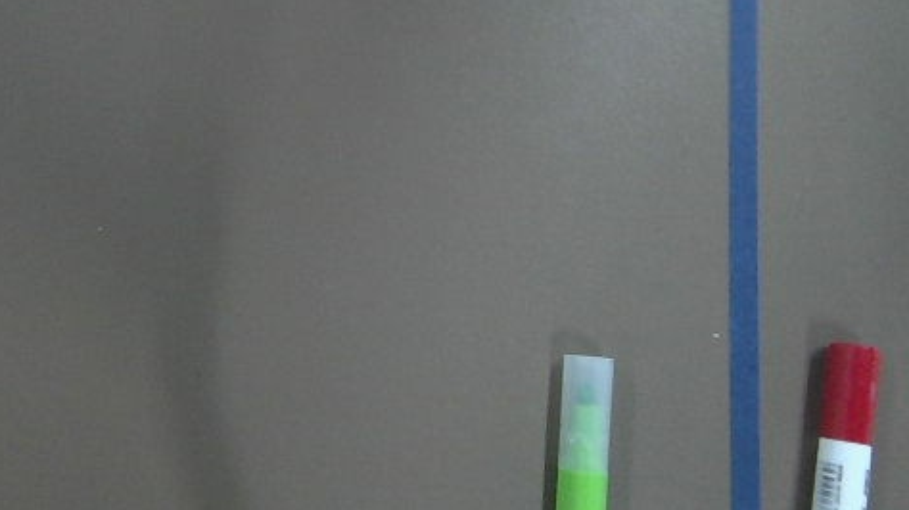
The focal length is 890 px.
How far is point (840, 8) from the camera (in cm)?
30.7
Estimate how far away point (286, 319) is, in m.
0.28
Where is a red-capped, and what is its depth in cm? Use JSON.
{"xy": [852, 365], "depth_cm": 28.5}
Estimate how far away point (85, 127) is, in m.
0.28
